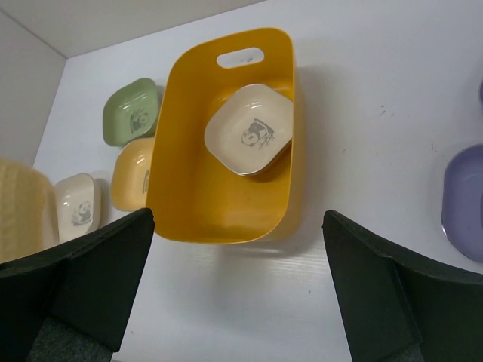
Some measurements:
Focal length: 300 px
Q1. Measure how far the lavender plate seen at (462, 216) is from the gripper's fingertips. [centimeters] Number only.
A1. 34.3

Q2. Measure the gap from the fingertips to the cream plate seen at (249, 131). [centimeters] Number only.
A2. 37.1

